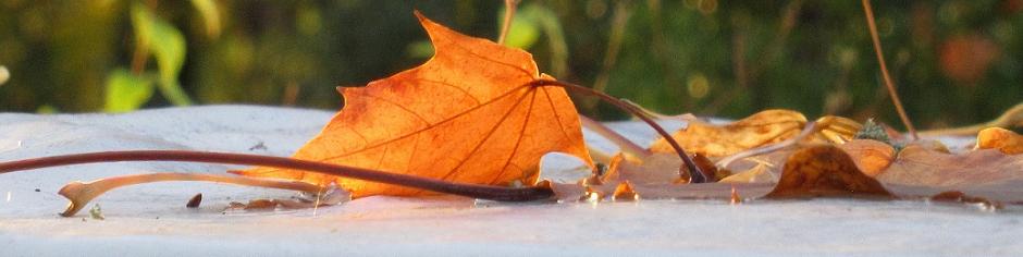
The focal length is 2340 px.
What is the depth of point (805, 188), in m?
0.549
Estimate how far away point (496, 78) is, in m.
0.571
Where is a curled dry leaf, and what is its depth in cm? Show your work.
Position in the image: (446, 120)
Edge pixels: (237, 172), (570, 100)
Apparent size = √((570 − 237)² + (172 − 100)²) = 341 px
Real size ≈ 8.3 cm
Depth = focal length × real size ÷ apparent size = 2340 × 8.3 ÷ 341 = 57.0 cm
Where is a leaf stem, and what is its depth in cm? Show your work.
Position in the image: (641, 115)
Edge pixels: (541, 78), (709, 176)
Apparent size = √((709 − 541)² + (176 − 78)²) = 194 px
Real size ≈ 4.8 cm
Depth = focal length × real size ÷ apparent size = 2340 × 4.8 ÷ 194 = 57.9 cm
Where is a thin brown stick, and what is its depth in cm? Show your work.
Position in the image: (110, 183)
Edge pixels: (58, 192), (319, 187)
Apparent size = √((319 − 58)² + (192 − 187)²) = 261 px
Real size ≈ 6.0 cm
Depth = focal length × real size ÷ apparent size = 2340 × 6.0 ÷ 261 = 53.8 cm
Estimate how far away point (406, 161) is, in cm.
57.0
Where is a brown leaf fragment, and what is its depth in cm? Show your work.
Position in the image: (736, 134)
Edge pixels: (650, 148), (805, 122)
Apparent size = √((805 − 650)² + (148 − 122)²) = 157 px
Real size ≈ 4.5 cm
Depth = focal length × real size ÷ apparent size = 2340 × 4.5 ÷ 157 = 67.1 cm
